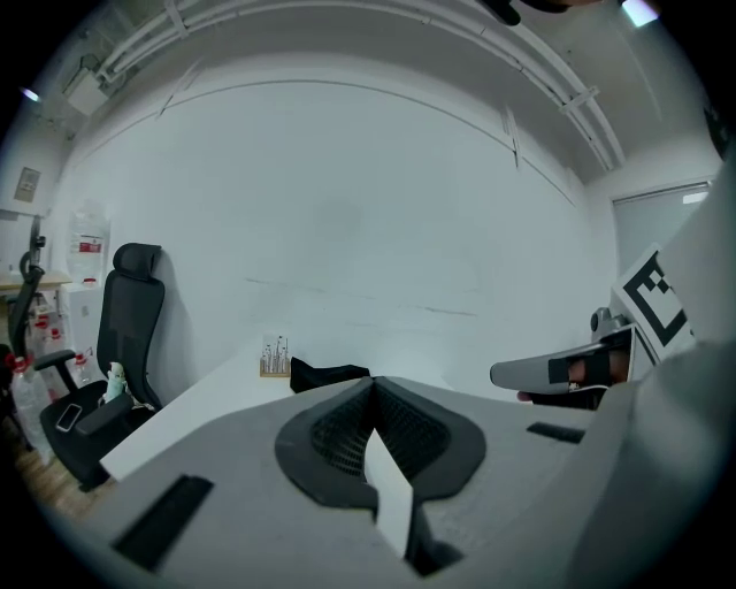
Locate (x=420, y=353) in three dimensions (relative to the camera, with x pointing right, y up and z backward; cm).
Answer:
(22.3, -27.1, -72.2)

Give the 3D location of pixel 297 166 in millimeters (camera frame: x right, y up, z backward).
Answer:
(-300, 526, -602)

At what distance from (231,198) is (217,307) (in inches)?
18.26

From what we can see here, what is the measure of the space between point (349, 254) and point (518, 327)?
101.4cm

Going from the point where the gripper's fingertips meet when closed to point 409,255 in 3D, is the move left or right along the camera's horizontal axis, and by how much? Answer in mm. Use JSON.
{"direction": "right", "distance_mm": 159}

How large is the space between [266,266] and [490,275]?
101.5 centimetres

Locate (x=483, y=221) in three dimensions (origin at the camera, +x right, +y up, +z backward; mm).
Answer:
(571, 354, -743)

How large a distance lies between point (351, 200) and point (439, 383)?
86.9 cm

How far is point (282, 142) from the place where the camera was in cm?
58.0

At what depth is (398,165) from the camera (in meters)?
0.663

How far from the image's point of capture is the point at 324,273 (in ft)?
2.126

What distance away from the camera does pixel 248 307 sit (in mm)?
607

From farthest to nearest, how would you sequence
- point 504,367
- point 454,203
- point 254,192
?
point 454,203 → point 254,192 → point 504,367

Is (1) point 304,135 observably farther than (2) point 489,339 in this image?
No

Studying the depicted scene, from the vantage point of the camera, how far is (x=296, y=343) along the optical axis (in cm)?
64.0

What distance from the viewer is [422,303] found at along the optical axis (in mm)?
713

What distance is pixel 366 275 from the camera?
0.672 metres

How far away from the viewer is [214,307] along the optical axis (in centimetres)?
58.2

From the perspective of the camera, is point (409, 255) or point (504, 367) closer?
point (504, 367)

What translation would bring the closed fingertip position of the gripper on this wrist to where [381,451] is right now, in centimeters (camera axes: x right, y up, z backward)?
(1.9, -31.4, -20.7)

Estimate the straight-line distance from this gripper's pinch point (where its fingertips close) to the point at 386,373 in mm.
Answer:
664

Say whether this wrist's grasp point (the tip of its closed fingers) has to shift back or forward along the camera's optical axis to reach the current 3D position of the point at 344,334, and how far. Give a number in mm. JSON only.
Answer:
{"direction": "forward", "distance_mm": 559}

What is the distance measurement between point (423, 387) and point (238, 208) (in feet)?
2.786

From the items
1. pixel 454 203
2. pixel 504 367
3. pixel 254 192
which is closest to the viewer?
pixel 504 367

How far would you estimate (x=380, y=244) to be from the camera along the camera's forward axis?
673mm

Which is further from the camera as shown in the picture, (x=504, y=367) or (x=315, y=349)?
(x=315, y=349)

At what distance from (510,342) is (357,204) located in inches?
42.25
